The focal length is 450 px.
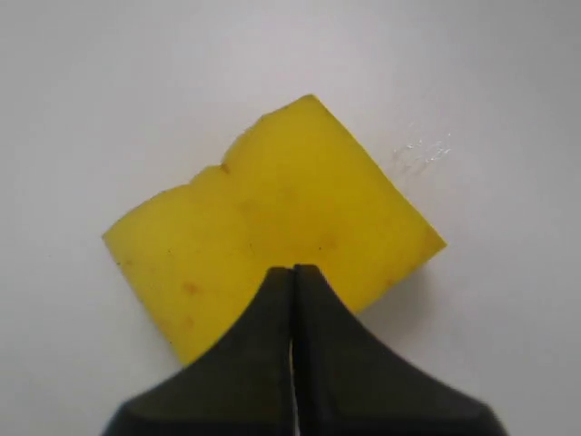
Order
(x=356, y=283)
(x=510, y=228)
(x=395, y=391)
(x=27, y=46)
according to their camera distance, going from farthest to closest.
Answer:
(x=27, y=46), (x=510, y=228), (x=356, y=283), (x=395, y=391)

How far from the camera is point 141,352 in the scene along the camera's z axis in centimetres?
25.2

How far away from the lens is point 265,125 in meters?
0.209

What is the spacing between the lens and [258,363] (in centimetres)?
6.9

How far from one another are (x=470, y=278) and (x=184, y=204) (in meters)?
0.154

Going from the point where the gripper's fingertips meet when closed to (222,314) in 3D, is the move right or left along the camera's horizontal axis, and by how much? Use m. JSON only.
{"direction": "left", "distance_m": 0.030}

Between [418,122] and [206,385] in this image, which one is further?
[418,122]

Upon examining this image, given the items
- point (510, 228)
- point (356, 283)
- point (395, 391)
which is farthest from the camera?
point (510, 228)

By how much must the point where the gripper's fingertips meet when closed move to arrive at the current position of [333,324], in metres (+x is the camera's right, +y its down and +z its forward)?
(0.007, -0.008, -0.035)

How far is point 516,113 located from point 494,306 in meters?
0.107

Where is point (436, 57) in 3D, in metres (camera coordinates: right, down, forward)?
(0.086, -0.082, 0.262)

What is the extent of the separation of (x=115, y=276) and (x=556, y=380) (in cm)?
24.2

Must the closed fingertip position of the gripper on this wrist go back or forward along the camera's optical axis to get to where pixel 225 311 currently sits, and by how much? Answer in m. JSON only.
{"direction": "forward", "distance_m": 0.073}

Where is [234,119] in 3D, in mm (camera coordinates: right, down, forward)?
(-33, -48, 271)

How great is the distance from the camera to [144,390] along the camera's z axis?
0.248 meters

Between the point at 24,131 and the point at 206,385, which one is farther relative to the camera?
the point at 24,131

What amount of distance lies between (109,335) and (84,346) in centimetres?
1.5

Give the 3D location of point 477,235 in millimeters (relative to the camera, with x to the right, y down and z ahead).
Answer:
(102, 20, 242)

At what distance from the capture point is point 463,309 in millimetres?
237

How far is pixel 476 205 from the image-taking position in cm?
24.5

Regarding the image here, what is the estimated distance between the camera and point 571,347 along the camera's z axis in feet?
0.750

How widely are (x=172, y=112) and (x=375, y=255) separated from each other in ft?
0.522

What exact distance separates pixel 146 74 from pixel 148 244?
13.2 centimetres

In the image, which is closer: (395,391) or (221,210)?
(395,391)

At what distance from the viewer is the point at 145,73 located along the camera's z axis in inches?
11.19

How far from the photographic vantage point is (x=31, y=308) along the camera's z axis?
0.265 meters

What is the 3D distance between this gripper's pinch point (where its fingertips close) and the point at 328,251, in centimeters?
7.5
